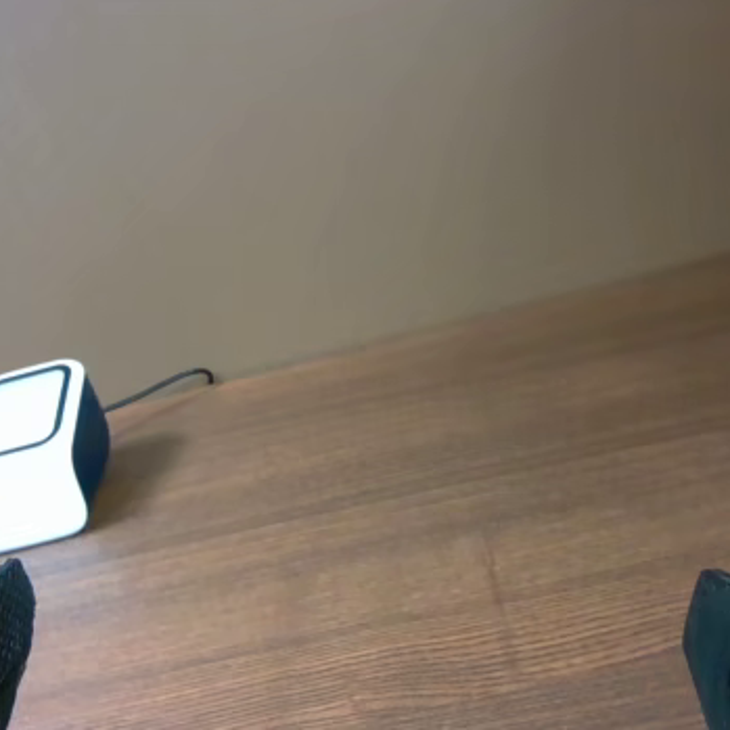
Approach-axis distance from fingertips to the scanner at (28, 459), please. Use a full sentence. The forward offset of the scanner at (28, 459) from the gripper's fingertips along the approach axis is 30.8 cm.
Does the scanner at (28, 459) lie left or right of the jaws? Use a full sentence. Aligning the TCP with the scanner at (28, 459) requires a shift to the left.
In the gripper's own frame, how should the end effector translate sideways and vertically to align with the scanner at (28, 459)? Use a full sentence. To center the scanner at (28, 459) on the tool axis, the gripper moves 22.4 cm to the left and 18.2 cm down.
